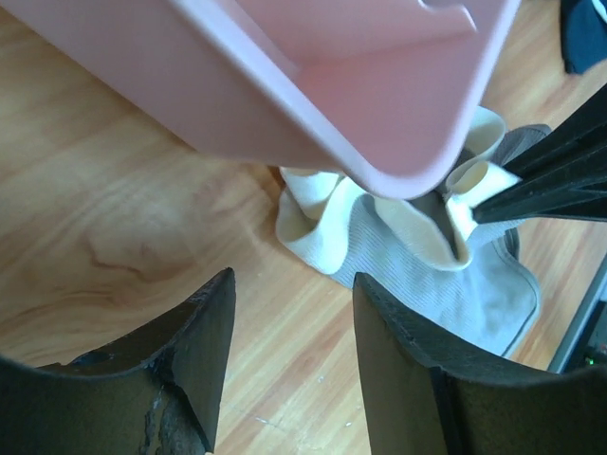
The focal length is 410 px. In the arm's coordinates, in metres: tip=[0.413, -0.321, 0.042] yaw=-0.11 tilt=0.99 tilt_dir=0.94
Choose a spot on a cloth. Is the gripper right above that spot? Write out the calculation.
Cloth: at (428, 256)
Where the gripper would land: (251, 268)
Offset right in the picture: about 0.078 m
Offset up in the picture: about 0.003 m
Picture right, in the arm's axes = (cos(yaw), sin(yaw)) = (cos(-0.11), sin(-0.11)) = (0.994, -0.110)
Picture up, in the arm's axes = (-sin(yaw), cos(yaw)) = (0.110, 0.994)
Move = offset right * picture right + offset up * picture up = 0.078 * (0.994, -0.110) + 0.003 * (0.110, 0.994) = (0.078, -0.006) m
Goal = tip + move = (0.413, -0.321) + (0.078, -0.006) = (0.491, -0.327) m
Length of the move = sqrt(0.078^2 + (-0.006)^2) = 0.078 m
Lined up (within 0.02 m)? 0.078 >= 0.02, so no
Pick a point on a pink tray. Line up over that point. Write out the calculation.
Pink tray: at (311, 84)
Where the gripper would land: (251, 268)
Offset right in the picture: about 0.013 m
Offset up in the picture: about 0.073 m
Picture right, in the arm's axes = (cos(yaw), sin(yaw)) = (cos(-0.11), sin(-0.11)) = (0.994, -0.110)
Picture up, in the arm's axes = (-sin(yaw), cos(yaw)) = (0.110, 0.994)
Move = offset right * picture right + offset up * picture up = 0.013 * (0.994, -0.110) + 0.073 * (0.110, 0.994) = (0.021, 0.071) m
Goal = tip + move = (0.413, -0.321) + (0.021, 0.071) = (0.434, -0.250) m
Length of the move = sqrt(0.021^2 + 0.071^2) = 0.074 m
Lined up before the move (within 0.02 m)? 0.074 >= 0.02, so no
